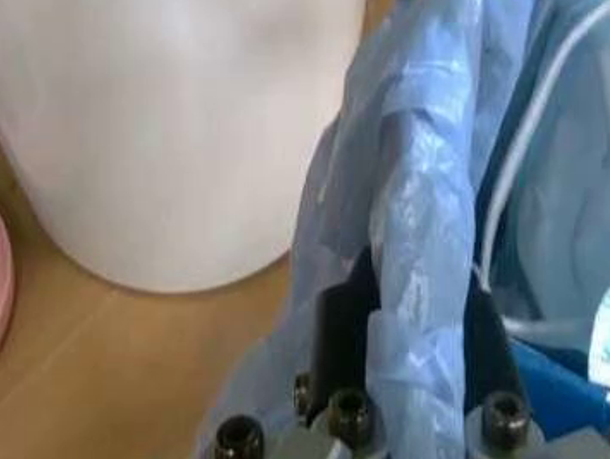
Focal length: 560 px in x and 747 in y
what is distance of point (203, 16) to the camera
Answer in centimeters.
34.0 centimeters
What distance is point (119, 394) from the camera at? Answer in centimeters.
48.4 centimeters
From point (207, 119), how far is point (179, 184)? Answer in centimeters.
5.6 centimeters
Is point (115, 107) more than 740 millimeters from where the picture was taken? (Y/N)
N
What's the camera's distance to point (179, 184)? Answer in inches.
16.9 inches
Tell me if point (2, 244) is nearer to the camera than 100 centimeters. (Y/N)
Y
